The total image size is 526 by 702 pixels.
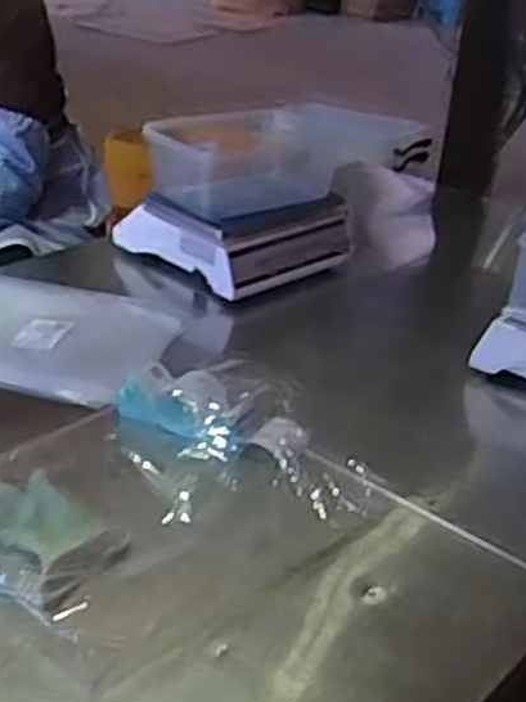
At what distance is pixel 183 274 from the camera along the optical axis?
146.1 cm

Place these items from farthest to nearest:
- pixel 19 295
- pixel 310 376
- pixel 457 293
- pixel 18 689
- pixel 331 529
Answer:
pixel 457 293 → pixel 310 376 → pixel 19 295 → pixel 331 529 → pixel 18 689

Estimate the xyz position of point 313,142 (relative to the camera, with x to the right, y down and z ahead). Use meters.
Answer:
(0.131, -0.533, 2.463)

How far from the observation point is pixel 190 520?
0.895m

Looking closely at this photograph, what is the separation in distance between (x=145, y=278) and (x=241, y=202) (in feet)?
0.726

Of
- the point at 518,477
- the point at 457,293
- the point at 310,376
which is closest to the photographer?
the point at 518,477

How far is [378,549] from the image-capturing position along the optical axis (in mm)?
874

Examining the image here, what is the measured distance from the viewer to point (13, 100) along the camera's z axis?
1.580m

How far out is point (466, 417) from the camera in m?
1.215

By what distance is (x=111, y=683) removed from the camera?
27.54 inches

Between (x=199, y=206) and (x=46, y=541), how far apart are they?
2.359 ft

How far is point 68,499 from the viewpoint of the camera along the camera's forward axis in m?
0.896

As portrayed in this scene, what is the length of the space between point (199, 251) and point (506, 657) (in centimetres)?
81.9

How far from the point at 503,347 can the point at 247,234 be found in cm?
41.5

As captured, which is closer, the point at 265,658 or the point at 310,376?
the point at 265,658

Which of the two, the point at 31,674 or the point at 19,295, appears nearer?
the point at 31,674

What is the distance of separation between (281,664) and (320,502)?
0.707ft

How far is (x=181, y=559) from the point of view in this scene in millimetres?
852

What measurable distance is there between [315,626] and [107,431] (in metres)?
0.315

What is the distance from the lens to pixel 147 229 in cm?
146.8

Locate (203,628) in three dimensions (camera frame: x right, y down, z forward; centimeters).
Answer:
(-5.2, 24.2, 76.7)

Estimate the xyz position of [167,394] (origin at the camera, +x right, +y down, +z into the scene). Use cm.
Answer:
(-11.1, 5.2, 106.1)

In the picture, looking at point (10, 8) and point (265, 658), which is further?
point (10, 8)
